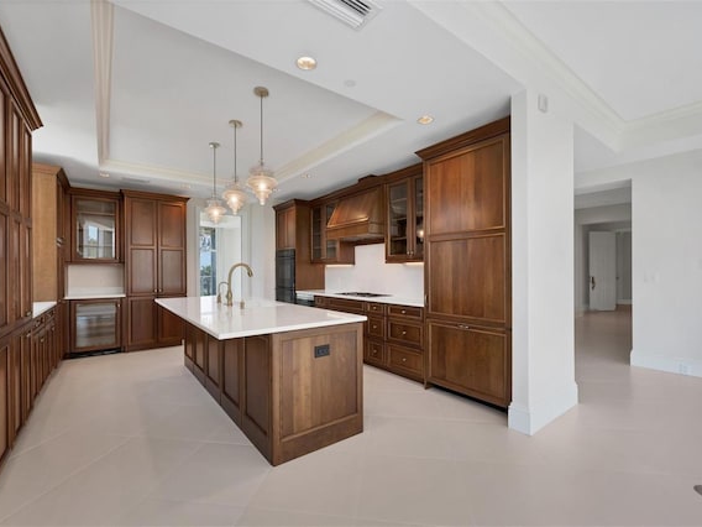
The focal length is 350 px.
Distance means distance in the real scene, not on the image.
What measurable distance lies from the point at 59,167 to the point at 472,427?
5.33m

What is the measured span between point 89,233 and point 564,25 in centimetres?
626

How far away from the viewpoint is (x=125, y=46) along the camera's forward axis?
2300 mm

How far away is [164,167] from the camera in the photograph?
5056mm

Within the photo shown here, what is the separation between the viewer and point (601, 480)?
6.72 ft

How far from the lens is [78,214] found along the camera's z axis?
5171 mm

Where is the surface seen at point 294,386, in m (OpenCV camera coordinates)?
(-0.38, 0.83, 2.33)

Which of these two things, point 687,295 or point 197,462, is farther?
point 687,295

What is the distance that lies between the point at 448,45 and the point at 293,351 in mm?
2145

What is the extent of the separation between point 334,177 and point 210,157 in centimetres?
169

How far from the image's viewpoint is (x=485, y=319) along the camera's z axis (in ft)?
9.90

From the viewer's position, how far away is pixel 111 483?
203 cm

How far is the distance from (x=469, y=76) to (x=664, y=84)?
199 cm

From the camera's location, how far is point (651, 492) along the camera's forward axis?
194 cm

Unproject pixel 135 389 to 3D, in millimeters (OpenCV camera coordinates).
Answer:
(-2270, 1320, 3618)

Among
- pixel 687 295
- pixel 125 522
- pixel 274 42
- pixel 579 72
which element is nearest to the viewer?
pixel 125 522

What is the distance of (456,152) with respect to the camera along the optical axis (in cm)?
325

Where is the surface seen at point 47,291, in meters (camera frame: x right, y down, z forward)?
(-3.72, 0.34, 4.21)

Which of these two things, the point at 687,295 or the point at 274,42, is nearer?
the point at 274,42

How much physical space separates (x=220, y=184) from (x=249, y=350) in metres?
3.98

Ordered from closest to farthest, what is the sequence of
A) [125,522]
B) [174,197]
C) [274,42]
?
[125,522]
[274,42]
[174,197]

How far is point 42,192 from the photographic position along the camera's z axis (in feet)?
13.7

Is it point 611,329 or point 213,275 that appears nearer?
point 611,329
